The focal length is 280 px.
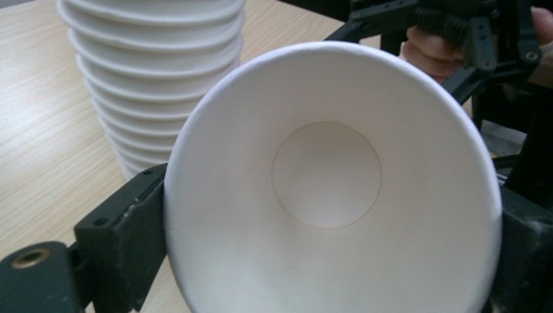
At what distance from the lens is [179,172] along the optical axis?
0.07m

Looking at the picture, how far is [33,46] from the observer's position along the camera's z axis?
1.052 feet

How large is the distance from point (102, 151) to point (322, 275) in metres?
0.22

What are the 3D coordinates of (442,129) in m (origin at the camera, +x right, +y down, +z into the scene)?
(0.037, -0.006, 0.063)

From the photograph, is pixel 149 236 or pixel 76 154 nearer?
pixel 149 236

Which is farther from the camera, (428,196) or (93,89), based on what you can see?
(93,89)

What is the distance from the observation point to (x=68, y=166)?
220mm

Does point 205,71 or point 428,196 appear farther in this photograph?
point 205,71

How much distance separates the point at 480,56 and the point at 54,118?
1.087ft

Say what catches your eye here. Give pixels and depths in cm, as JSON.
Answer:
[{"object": "cup", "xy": [333, 189], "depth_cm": 9.6}]

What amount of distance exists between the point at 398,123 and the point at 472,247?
33 millimetres

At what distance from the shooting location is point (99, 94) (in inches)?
5.69

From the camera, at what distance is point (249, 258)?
8.5 cm

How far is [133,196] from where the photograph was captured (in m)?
0.06

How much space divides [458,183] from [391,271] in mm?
30

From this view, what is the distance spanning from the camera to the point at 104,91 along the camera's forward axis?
0.14 m

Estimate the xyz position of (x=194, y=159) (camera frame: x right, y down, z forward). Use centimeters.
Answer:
(-2.1, 0.1, 7.2)

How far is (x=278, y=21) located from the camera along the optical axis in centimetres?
46.3
